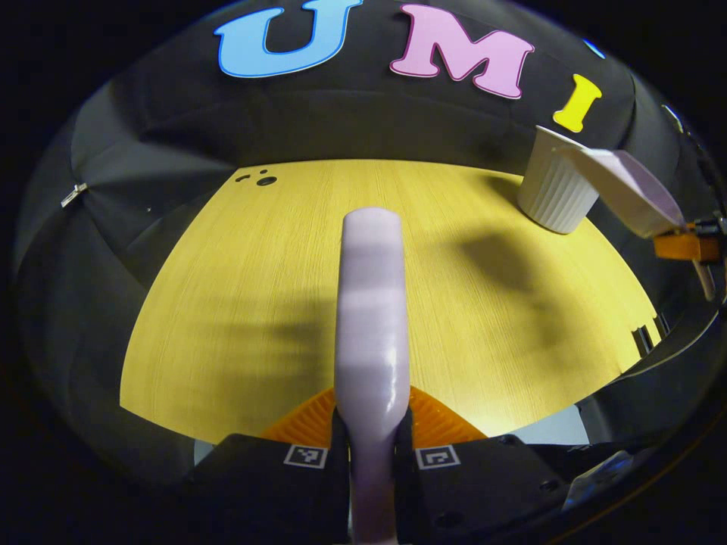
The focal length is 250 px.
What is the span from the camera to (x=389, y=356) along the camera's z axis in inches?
4.25

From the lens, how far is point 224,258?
0.365m

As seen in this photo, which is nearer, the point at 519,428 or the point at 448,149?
the point at 519,428

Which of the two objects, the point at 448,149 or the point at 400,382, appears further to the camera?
the point at 448,149

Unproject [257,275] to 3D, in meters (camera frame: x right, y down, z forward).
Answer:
(-0.159, 0.004, 0.341)

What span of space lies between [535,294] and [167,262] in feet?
2.173

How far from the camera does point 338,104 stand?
1.483 feet

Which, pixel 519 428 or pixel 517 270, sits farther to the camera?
pixel 517 270

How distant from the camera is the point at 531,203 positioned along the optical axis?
0.437 metres

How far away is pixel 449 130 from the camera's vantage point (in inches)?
20.60

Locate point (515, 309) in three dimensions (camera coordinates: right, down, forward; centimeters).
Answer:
(21.9, 5.9, 29.7)

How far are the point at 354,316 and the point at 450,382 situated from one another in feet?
0.627

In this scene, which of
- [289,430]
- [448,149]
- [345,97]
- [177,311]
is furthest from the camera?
[448,149]

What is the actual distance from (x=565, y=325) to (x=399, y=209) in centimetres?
38.6

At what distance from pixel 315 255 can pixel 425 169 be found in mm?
453

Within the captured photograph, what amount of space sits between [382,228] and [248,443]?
14.1 cm

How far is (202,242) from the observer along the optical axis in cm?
39.7

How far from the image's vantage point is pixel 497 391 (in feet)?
0.717

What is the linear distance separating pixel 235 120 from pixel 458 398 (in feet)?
2.558

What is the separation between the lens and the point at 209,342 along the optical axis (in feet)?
0.849

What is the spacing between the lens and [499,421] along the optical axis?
0.191m

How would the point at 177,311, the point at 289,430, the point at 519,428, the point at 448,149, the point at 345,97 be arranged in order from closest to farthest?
the point at 289,430, the point at 519,428, the point at 177,311, the point at 345,97, the point at 448,149

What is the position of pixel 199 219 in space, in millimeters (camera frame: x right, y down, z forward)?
(-377, -139, 453)
